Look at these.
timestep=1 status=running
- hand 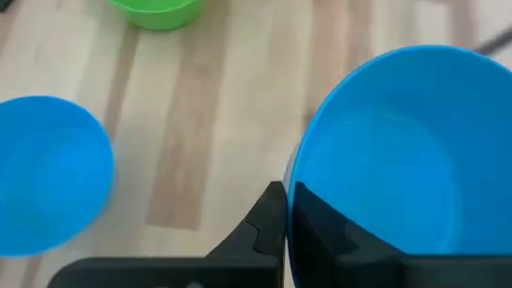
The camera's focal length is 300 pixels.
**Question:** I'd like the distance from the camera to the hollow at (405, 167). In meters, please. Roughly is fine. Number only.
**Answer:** 0.14

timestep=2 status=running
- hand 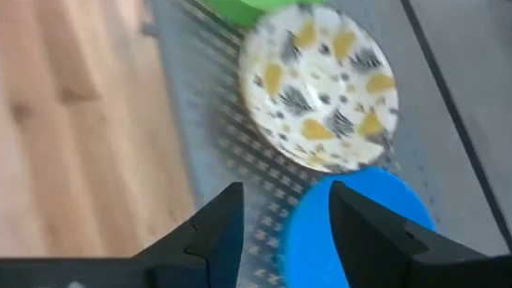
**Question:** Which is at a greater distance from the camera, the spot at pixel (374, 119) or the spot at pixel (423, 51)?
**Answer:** spot at pixel (423, 51)

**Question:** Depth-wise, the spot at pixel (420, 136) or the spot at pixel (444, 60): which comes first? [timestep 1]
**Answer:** spot at pixel (444, 60)

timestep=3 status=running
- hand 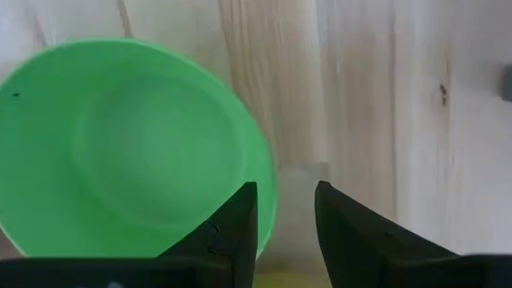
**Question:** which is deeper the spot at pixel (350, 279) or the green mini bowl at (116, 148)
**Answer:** green mini bowl at (116, 148)

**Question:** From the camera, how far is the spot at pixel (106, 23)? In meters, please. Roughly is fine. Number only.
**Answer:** 0.14

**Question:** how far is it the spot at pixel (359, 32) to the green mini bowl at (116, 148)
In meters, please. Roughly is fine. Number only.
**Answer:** 0.14

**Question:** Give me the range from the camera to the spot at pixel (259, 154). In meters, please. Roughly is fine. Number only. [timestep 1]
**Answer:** 0.29

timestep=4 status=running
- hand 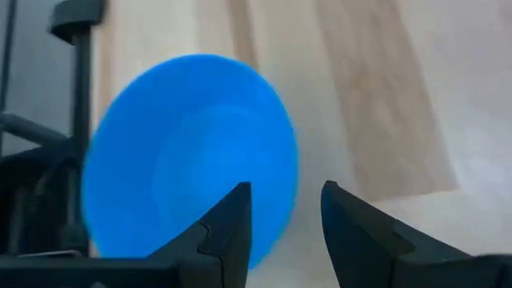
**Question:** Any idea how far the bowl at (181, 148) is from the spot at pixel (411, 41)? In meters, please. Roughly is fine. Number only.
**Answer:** 0.15

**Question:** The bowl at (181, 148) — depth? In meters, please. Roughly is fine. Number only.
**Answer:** 0.19

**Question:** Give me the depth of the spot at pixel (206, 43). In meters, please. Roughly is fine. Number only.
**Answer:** 0.21

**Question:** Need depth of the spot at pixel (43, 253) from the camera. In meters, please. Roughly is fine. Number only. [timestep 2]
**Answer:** 0.29

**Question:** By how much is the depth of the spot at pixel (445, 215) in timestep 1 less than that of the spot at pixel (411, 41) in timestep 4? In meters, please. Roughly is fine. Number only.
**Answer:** 0.02

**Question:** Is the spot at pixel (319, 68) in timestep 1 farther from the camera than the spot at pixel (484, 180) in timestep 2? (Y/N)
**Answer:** N

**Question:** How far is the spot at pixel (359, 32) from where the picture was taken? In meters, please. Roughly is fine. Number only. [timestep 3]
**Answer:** 0.14

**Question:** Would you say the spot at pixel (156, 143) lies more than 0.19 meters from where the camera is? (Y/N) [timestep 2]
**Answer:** Y

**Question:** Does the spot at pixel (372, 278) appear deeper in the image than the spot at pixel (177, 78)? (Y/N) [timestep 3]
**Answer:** N

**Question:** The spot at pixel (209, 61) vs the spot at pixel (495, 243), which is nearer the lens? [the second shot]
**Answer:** spot at pixel (209, 61)

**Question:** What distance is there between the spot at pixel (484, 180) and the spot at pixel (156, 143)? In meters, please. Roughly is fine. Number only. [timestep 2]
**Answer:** 2.01

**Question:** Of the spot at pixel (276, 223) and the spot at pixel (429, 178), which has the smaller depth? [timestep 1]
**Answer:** spot at pixel (276, 223)

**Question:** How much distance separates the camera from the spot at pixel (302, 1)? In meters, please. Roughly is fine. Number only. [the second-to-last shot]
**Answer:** 0.14

